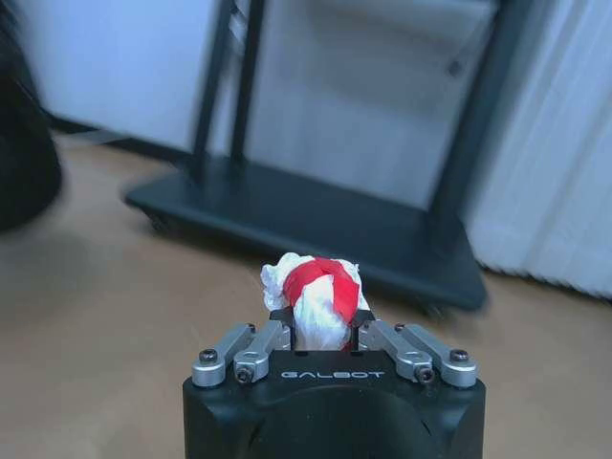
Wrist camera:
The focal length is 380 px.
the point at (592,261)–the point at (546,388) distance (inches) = 15.8
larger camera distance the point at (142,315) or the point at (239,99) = point at (239,99)
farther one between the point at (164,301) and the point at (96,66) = point at (96,66)
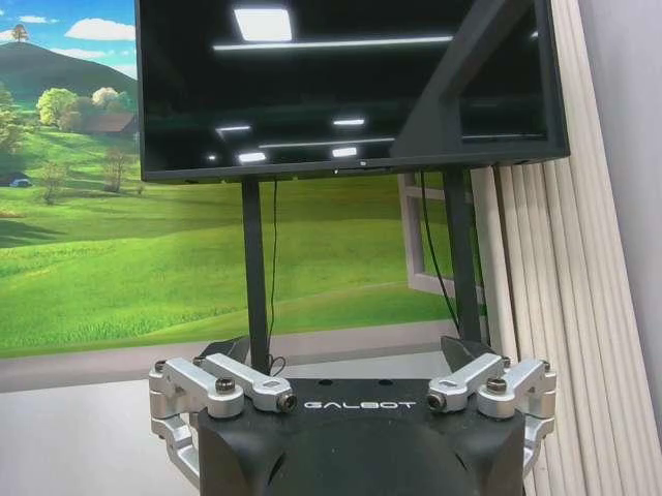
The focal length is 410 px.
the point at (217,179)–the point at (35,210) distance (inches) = 21.7
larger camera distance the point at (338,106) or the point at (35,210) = point at (35,210)
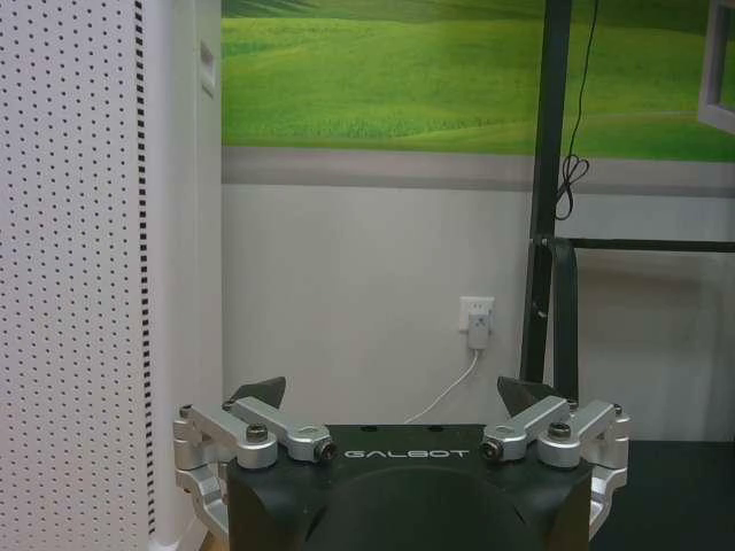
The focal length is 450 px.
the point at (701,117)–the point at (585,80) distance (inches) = 11.9
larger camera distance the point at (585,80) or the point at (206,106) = point at (585,80)
